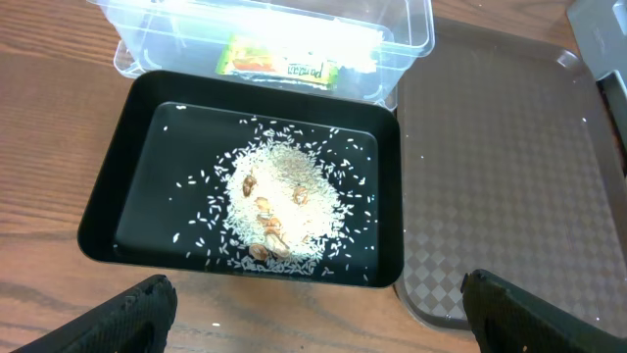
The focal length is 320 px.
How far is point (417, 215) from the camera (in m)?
0.345
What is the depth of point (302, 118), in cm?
36.1
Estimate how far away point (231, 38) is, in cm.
30.0
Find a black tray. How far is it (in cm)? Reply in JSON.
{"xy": [140, 210], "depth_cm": 29.7}
